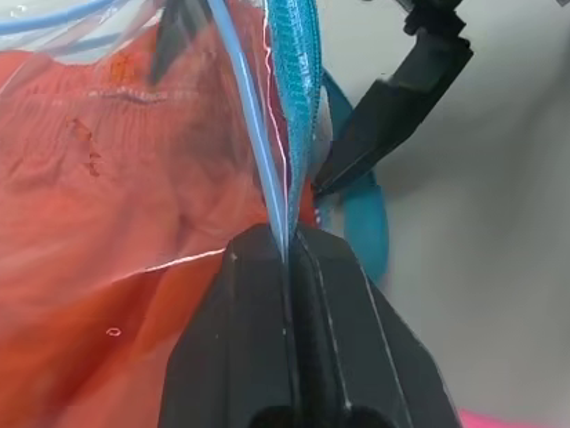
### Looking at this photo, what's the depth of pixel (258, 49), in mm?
115

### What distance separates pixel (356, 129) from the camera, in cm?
19.4

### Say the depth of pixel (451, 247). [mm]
184

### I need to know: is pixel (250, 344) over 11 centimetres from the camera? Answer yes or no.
no

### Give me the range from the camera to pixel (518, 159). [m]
0.206

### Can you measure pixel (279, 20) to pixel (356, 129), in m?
0.088

